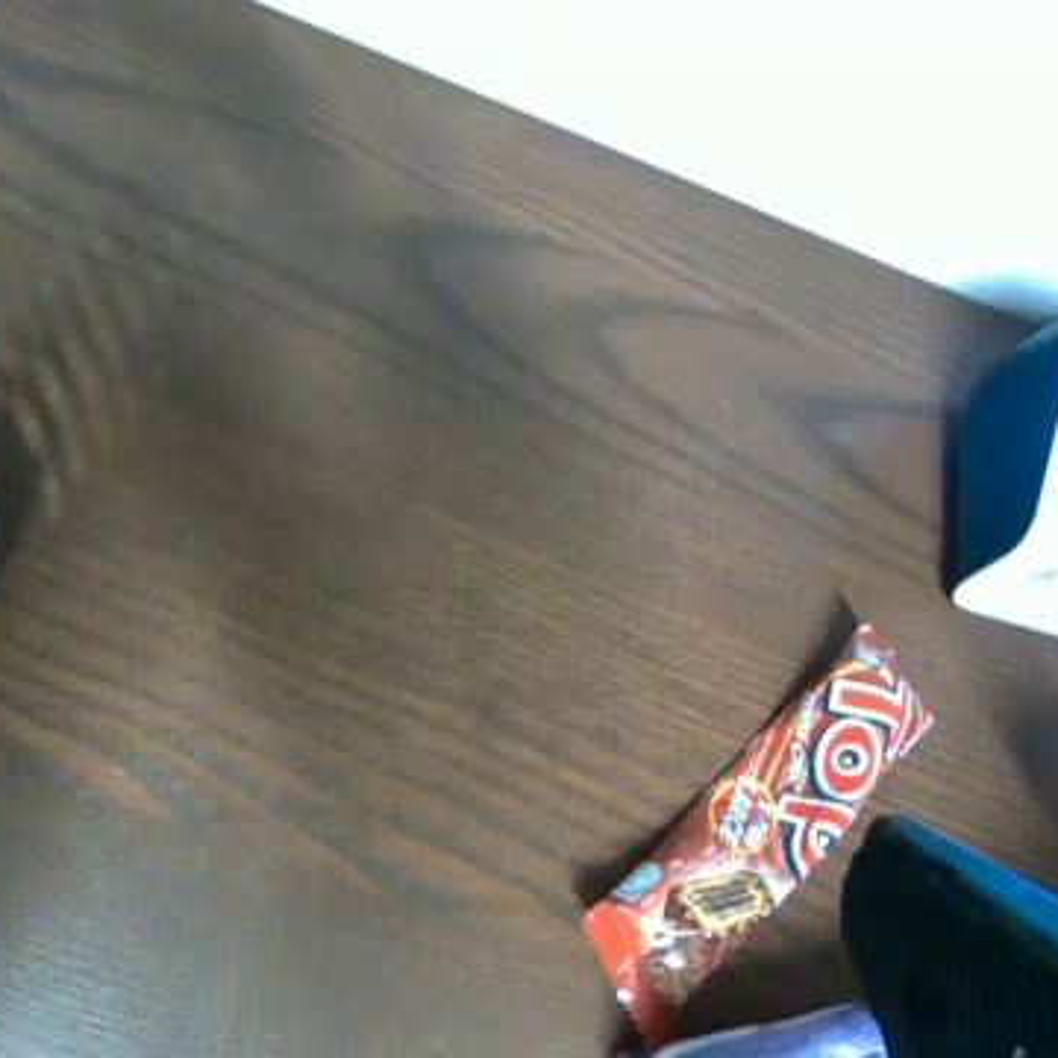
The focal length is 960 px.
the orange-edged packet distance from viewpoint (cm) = 34
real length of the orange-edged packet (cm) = 16
